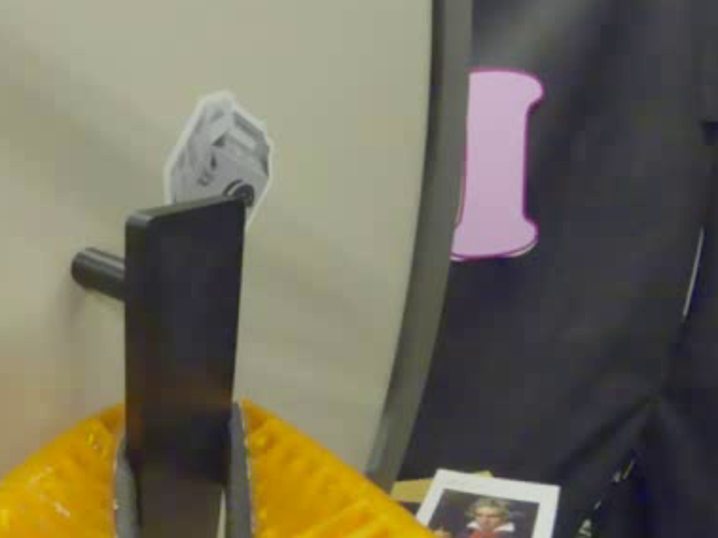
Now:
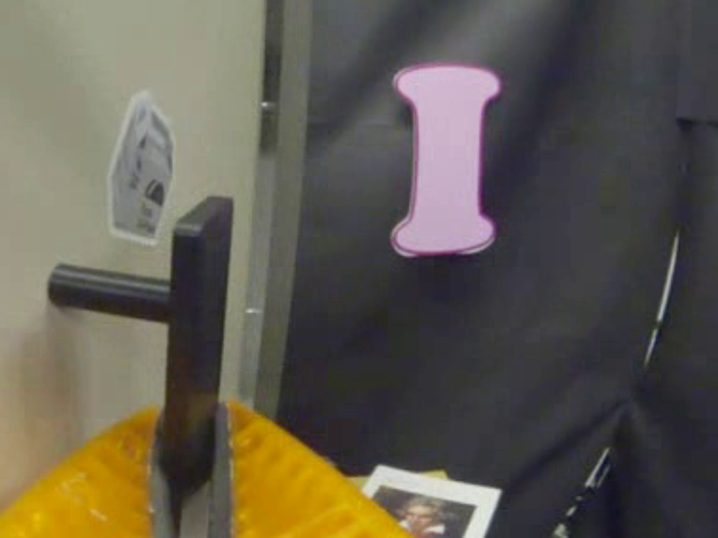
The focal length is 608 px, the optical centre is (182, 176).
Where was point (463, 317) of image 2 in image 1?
[504, 318]
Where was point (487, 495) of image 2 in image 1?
[548, 493]
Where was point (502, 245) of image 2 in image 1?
[543, 247]
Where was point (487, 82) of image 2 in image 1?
[530, 87]
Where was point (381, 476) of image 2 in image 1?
[442, 479]
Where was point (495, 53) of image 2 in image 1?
[536, 58]
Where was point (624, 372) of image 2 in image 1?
[652, 369]
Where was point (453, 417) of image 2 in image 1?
[494, 417]
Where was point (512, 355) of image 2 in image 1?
[549, 355]
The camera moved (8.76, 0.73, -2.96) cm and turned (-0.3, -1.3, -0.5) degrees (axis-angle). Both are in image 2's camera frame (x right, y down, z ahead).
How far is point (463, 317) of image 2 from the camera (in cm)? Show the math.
In image 1: (504, 318)
Lens distortion: too large to triangulate
Estimated depth ≈ 88.3 cm
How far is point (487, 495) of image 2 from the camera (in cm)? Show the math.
In image 1: (548, 493)
Lens distortion: too large to triangulate
Estimated depth ≈ 59.1 cm
